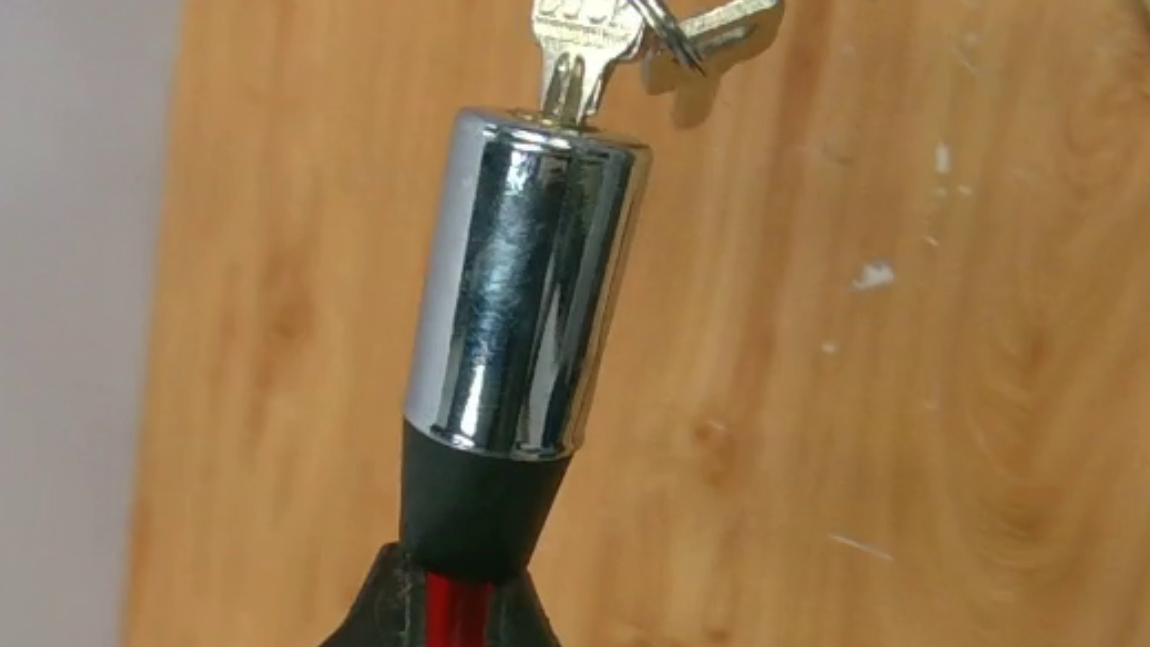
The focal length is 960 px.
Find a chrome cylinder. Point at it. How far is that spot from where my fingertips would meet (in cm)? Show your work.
Where the fingertips would meet: pixel (460, 579), depth ≈ 14.9 cm
Chrome cylinder: pixel (541, 185), depth ≈ 11.0 cm
Forward = object depth - fingertip depth = 11.0 - 14.9 = -3.9 cm
Right of the fingertips ≈ 1.0 cm
Down from the fingertips ≈ -5.0 cm
Total distance = √(forward² + right² + down²) = √((-3.9)² + 1.0² + (-5.0)²) = 6.4 cm
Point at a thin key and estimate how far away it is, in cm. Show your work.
Location: (588, 27)
Edges: (534, 3), (644, 28)
Span in pixels = √((644 - 534)² + (28 - 3)²) = 113 px
Real span ≈ 1.3 cm
Depth = focal length × real span / span in pixels = 960 × 1.3 / 113 = 11.0 cm
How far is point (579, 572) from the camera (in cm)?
41.3
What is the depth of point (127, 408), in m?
0.661
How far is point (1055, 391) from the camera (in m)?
0.292
